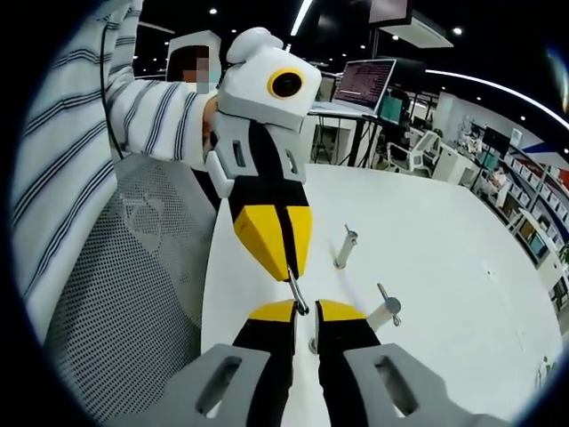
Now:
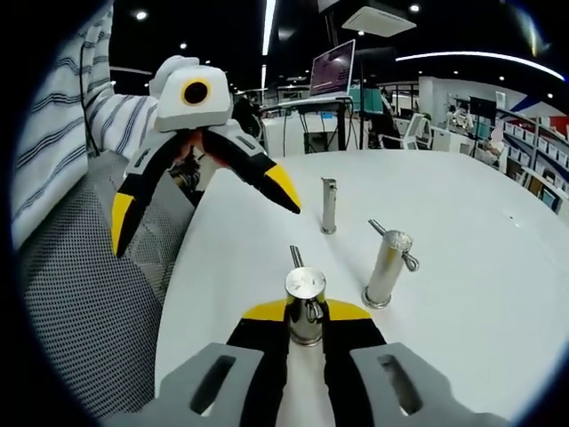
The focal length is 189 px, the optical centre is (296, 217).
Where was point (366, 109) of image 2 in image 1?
[383, 116]
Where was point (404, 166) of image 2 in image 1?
[409, 199]
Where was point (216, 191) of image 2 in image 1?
hidden
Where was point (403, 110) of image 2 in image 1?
[416, 119]
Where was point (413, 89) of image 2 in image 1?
[432, 101]
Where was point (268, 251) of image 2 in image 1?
hidden
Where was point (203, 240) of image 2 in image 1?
[231, 254]
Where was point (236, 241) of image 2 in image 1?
hidden
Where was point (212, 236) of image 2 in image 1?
[240, 251]
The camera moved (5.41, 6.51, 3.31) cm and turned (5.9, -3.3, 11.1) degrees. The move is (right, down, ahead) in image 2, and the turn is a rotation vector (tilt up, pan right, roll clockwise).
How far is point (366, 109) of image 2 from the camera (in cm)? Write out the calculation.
Match in image 1: (383, 116)
Lens distortion: too large to triangulate
Depth by eye ≈ 148.4 cm
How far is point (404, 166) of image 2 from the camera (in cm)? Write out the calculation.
Match in image 1: (409, 199)
Lens distortion: too large to triangulate
Depth by eye ≈ 42.1 cm
